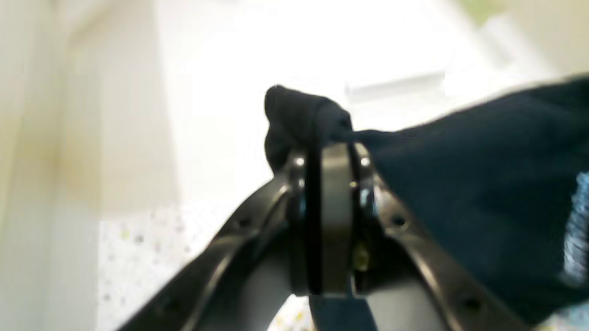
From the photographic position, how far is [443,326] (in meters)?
0.06

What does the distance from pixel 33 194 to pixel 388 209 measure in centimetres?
58.1

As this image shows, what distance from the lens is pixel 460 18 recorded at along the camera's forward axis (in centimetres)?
83.4

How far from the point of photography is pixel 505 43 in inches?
30.39

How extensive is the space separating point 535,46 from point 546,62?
5.8 cm

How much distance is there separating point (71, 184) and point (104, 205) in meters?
0.07

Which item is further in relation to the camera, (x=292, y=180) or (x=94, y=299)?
(x=94, y=299)

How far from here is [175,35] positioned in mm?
828

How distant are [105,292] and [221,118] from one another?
33.1 cm

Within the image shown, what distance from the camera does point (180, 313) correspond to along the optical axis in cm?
6.1

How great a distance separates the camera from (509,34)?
31.02 inches

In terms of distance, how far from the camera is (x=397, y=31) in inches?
31.70

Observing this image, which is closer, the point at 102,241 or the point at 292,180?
the point at 292,180

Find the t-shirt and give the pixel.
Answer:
(530, 197)

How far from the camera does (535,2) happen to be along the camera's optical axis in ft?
2.51

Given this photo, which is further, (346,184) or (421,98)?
(421,98)

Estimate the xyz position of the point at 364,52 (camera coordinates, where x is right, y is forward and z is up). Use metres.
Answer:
(0.150, 0.762, 0.238)

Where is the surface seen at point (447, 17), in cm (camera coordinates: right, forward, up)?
(36.4, 83.9, 35.1)
